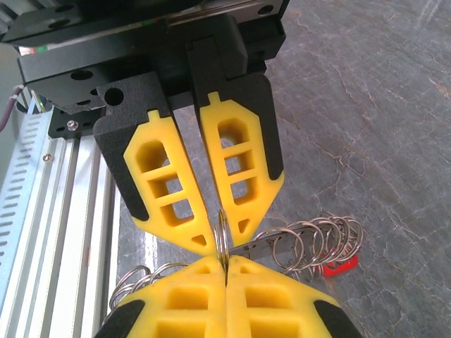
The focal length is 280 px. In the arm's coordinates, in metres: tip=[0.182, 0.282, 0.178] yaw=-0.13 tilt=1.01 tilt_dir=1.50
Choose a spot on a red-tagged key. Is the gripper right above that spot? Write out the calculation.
Red-tagged key: at (329, 271)
Where the gripper would land: (249, 310)
Gap right in the image ≈ 0.071 m
Gap up in the image ≈ 0.028 m
Image right, in the arm's axes = (cos(yaw), sin(yaw)) = (cos(-0.13), sin(-0.13)) = (0.992, -0.130)
Image up, in the arm's axes = (-sin(yaw), cos(yaw)) = (0.130, 0.992)
Move = gap right × image right + gap up × image up = 0.071 × (0.992, -0.130) + 0.028 × (0.130, 0.992) = (0.074, 0.019) m
Target = tip + move = (0.182, 0.282) + (0.074, 0.019) = (0.256, 0.301) m
Length of the move = √(0.074² + 0.019²) = 0.076 m
Lined up (within 0.02 m)? 0.076 ≥ 0.02, so no
